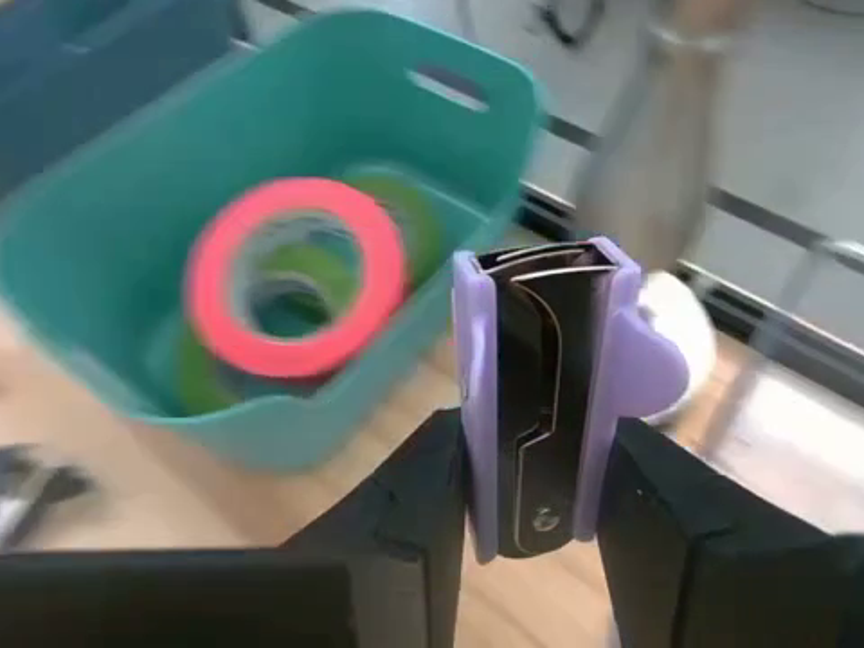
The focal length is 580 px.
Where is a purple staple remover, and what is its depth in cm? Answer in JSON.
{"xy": [569, 366], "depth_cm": 7.9}
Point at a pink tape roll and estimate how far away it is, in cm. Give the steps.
Pixel: (305, 357)
Edge pixels: (216, 355), (371, 199)
Apparent size = √((371 - 216)² + (355 - 199)²) = 220 px
Real size ≈ 11.9 cm
Depth = focal length · real size / apparent size = 580 · 11.9 / 220 = 31.4 cm
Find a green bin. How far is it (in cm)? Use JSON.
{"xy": [369, 96], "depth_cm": 41.8}
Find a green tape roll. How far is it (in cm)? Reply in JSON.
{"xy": [396, 195], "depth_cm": 41.9}
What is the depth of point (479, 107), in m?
0.38
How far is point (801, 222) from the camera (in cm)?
150.9
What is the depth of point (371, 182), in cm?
42.7
